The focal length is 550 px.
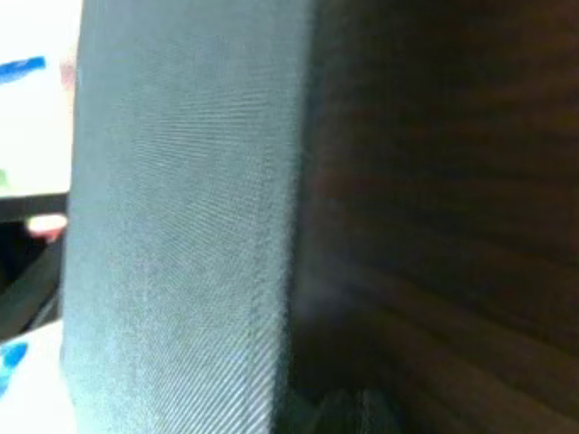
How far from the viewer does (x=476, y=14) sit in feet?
0.383

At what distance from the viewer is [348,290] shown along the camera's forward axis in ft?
0.585

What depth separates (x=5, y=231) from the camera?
260 millimetres

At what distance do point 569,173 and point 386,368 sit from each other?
87 millimetres

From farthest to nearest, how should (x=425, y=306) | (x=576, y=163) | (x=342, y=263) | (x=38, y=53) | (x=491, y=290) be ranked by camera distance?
(x=38, y=53) → (x=342, y=263) → (x=425, y=306) → (x=491, y=290) → (x=576, y=163)

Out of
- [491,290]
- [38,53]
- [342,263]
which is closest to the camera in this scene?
[491,290]

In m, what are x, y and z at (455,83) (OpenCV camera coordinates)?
(0.039, -0.031, 0.125)

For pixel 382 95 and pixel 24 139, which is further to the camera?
pixel 24 139

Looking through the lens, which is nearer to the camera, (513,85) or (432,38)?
(513,85)

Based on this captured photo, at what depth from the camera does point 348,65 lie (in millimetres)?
164

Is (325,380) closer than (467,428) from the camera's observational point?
No

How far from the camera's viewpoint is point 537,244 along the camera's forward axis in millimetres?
109

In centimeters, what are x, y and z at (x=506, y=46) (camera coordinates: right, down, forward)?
(4.5, -3.5, 11.1)

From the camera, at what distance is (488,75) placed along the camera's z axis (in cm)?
11.6

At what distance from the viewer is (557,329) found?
106 mm

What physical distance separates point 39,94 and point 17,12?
141 mm

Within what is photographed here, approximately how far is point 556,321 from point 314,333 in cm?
10.9

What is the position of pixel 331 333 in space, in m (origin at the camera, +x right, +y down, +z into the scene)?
(0.015, 0.041, 0.192)

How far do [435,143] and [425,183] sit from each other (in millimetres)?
11

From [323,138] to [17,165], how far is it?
1.034 meters

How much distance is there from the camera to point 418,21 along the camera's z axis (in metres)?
0.134

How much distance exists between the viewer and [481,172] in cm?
12.1
